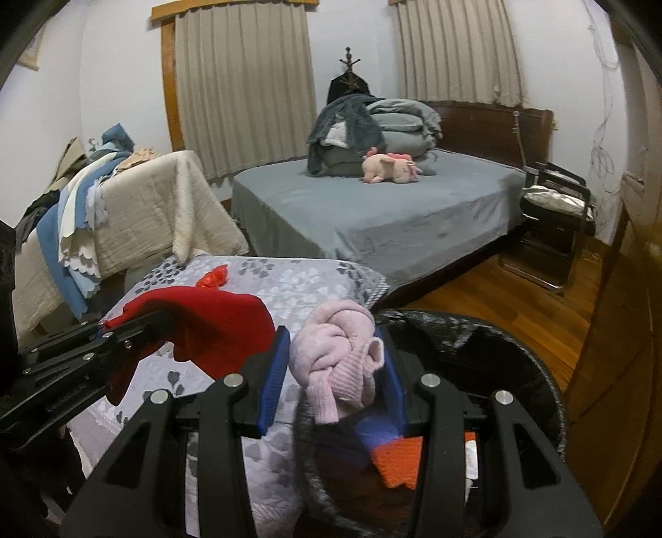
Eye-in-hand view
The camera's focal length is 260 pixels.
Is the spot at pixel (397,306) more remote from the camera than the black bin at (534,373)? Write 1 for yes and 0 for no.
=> 1
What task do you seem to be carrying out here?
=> I seem to be picking up clothing items such as socks and putting them into a bin.
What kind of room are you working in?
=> It is a bedroom with white walls, closed curtains and a wooden floor.
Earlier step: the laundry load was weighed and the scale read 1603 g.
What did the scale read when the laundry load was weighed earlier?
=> The scale read 1603 g.
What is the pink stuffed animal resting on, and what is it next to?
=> The pink stuffed animal is on the bed, next to a pile of folded bedding.
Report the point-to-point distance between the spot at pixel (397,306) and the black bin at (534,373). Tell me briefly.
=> Around 857 millimeters, point to point.
